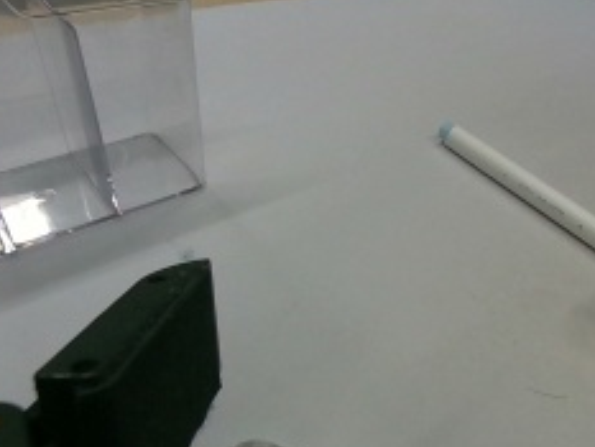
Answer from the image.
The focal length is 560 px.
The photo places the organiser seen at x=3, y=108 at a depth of 8 inches.
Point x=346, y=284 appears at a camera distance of 9 inches.
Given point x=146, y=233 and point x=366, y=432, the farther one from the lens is point x=146, y=233.
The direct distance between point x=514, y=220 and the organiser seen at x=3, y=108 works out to 8 inches.
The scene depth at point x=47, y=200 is 9 inches.
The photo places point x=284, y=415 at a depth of 7 inches.
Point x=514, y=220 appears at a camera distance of 10 inches.
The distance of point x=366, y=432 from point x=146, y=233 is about 5 inches.
